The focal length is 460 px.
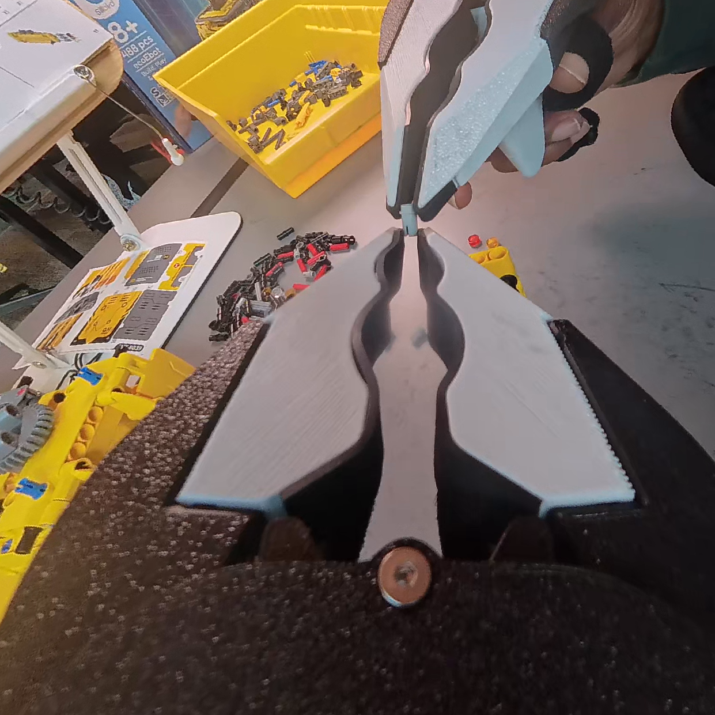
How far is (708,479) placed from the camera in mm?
64

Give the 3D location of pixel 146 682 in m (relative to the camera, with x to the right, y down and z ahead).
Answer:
(-0.019, 0.030, 0.053)

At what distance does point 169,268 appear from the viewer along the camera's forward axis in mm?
456

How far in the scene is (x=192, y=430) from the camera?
3.16 inches

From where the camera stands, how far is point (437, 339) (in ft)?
0.359

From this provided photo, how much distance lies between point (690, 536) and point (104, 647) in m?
0.068

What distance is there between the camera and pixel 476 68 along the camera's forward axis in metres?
0.129

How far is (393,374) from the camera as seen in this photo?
275 millimetres

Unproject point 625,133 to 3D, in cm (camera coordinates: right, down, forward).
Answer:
(18.7, -15.6, 28.1)

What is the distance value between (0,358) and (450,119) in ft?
1.849

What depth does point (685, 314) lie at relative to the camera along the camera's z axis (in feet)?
0.673

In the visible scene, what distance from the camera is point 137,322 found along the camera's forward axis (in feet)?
1.395

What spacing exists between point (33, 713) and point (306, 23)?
709 millimetres

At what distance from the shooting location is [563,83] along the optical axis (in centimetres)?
14.4

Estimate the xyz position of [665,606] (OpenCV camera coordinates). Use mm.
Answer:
(33, 26, 51)
